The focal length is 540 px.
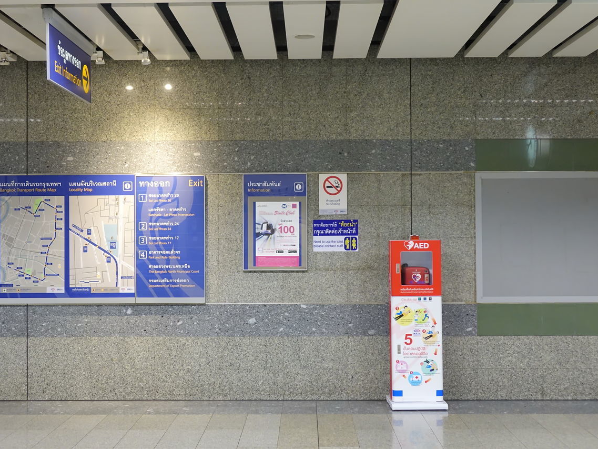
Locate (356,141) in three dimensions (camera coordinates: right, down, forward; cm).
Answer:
(57, -82, 540)

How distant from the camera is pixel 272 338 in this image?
5.35 meters

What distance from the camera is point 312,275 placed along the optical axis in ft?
17.6

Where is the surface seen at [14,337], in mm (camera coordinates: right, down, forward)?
(-2812, 1114, 5361)

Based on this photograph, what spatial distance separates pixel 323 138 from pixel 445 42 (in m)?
1.42

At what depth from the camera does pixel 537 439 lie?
4315mm

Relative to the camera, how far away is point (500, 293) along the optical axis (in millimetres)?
5370

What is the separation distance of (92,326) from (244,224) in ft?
5.94

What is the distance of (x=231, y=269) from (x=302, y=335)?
3.12 ft

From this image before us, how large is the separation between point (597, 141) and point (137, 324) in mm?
4878

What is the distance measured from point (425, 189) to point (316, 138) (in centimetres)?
119

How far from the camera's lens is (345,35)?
15.2 feet

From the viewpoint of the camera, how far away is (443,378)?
529 centimetres

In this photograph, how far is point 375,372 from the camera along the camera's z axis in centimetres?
534

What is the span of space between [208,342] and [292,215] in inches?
59.0

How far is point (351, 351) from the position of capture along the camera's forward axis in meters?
5.34

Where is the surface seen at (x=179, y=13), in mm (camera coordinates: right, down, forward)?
(-917, -1608, 4152)

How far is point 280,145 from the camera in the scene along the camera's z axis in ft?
17.7
